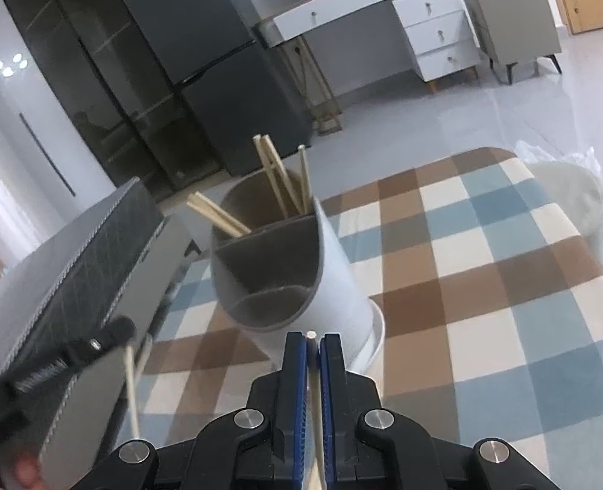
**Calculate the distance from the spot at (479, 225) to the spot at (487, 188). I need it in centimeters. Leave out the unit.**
7.4

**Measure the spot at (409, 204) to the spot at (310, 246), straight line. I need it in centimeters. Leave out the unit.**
25.2

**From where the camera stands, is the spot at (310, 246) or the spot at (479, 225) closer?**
spot at (310, 246)

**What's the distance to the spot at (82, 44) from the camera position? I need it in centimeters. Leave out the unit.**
169.8

